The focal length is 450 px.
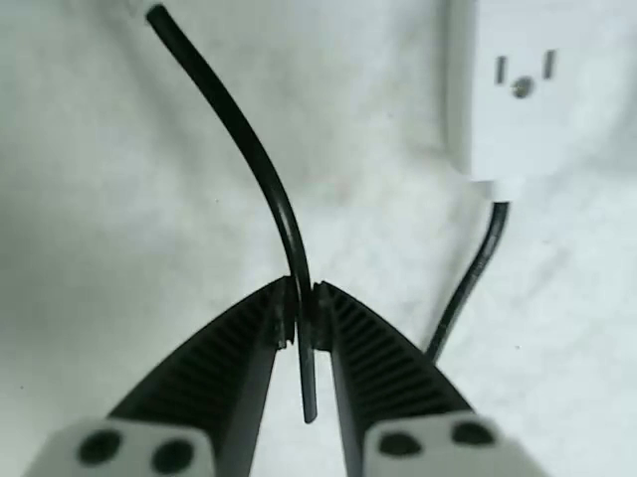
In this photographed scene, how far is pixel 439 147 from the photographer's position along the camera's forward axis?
0.473 feet

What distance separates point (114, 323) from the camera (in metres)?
0.16

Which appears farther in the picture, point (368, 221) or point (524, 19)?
point (368, 221)

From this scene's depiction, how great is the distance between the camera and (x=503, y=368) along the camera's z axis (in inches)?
6.80

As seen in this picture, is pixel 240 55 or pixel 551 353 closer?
pixel 240 55

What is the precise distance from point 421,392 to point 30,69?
14.0 centimetres

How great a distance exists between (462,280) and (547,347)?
0.157ft

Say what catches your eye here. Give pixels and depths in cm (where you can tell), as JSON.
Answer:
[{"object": "thin black cord", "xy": [244, 149]}, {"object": "white outlet socket", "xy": [523, 89], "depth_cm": 11.9}]

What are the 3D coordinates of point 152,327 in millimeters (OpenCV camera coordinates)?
(-58, 35, 165)

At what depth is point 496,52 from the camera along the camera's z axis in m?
0.12

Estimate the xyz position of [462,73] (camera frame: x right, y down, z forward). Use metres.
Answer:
(0.040, -0.042, 0.121)

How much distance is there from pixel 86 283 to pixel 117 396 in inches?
1.90

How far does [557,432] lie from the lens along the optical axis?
183 millimetres

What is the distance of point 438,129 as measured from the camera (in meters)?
0.14

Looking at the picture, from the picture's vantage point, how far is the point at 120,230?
0.499 ft

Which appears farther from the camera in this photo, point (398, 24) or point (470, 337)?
point (470, 337)

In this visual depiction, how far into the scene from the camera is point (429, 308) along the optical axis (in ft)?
0.54

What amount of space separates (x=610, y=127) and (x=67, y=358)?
0.20 metres
